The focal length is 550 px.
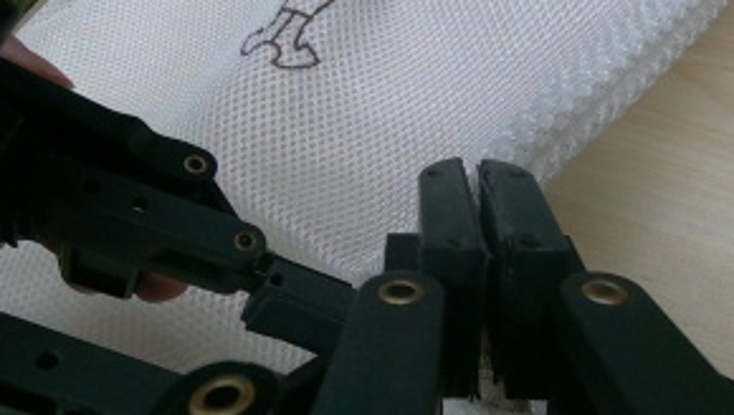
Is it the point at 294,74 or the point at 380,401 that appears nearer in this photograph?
the point at 380,401

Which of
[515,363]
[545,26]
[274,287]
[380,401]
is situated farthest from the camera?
[545,26]

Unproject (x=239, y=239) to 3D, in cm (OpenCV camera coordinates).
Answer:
(-2.7, 0.7, 12.3)

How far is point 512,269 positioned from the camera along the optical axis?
7.4 cm

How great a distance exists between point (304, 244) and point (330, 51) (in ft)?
0.28

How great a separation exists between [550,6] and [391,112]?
0.08 metres

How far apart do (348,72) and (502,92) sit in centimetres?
6.6

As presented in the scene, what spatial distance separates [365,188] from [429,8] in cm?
9.4

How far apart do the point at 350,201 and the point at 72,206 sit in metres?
0.12

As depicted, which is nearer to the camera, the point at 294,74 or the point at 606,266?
the point at 606,266

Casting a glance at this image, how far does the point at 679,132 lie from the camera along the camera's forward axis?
193 millimetres

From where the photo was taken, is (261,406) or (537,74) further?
(537,74)

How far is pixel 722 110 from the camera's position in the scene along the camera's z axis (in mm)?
190

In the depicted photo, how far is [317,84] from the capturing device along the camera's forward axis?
0.760ft

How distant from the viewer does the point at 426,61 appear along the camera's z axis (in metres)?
0.23

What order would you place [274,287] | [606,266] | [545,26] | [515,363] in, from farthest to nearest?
1. [545,26]
2. [606,266]
3. [274,287]
4. [515,363]

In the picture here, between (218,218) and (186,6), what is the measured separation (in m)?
0.24

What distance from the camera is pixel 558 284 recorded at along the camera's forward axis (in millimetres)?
73

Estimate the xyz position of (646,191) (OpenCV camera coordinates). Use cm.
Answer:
(10.1, -0.6, 18.8)

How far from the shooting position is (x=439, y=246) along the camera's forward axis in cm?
7.6

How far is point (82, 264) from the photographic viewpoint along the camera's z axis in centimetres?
13.0

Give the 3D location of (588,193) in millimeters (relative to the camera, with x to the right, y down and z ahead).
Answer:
(82, -5, 196)

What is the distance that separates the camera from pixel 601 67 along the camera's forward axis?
0.15 meters
